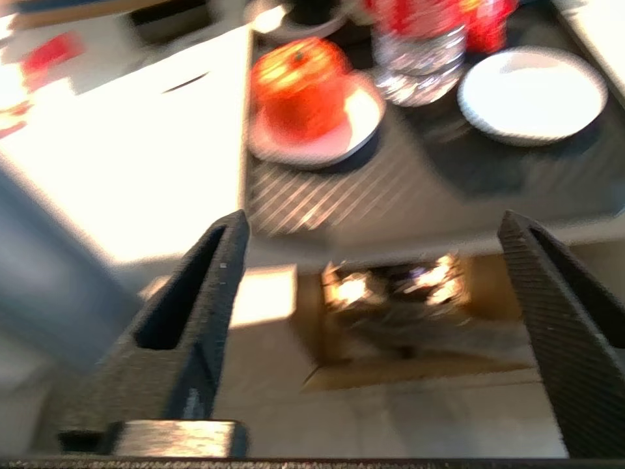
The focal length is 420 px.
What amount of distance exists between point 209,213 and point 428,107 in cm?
20.4

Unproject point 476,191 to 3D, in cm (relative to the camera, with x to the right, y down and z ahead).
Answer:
(11.9, -3.1, 29.8)

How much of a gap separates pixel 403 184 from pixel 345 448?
87.3 cm

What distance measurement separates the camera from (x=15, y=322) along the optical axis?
0.857ft

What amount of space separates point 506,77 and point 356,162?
0.501 feet

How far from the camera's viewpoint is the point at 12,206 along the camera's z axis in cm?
24.8

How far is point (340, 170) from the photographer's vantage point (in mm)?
336

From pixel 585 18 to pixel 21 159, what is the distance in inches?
22.46

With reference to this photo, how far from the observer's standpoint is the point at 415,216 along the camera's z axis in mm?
298

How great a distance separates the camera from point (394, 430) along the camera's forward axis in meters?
0.995

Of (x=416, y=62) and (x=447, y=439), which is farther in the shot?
(x=447, y=439)

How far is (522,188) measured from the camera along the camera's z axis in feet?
0.957

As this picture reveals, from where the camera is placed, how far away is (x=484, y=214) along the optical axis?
287 mm

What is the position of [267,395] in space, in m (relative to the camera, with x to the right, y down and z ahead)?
(-0.117, 0.422, 1.106)

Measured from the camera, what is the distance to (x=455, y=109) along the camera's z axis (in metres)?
0.345

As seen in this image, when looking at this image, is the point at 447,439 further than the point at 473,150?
Yes

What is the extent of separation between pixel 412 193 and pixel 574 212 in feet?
0.366

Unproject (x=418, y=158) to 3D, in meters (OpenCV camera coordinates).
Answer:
(0.084, -0.060, 0.326)

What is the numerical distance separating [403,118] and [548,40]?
0.168 metres

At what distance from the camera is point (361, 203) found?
0.314 meters

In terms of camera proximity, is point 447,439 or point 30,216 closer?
point 30,216
